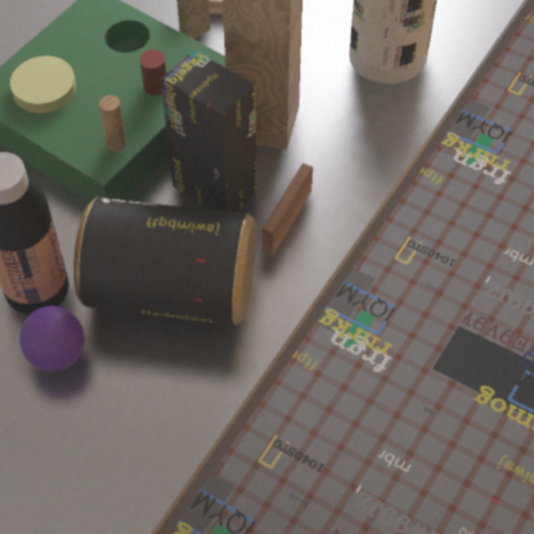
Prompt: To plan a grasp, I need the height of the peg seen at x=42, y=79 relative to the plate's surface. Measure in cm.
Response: 1.0

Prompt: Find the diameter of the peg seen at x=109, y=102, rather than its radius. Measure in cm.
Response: 1.4

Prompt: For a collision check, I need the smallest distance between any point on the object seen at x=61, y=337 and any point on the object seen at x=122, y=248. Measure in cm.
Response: 0.9

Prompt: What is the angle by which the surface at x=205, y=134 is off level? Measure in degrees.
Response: 90

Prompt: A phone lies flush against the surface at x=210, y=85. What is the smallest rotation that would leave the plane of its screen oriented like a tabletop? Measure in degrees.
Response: 0

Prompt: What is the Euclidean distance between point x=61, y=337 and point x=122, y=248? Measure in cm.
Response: 6.9

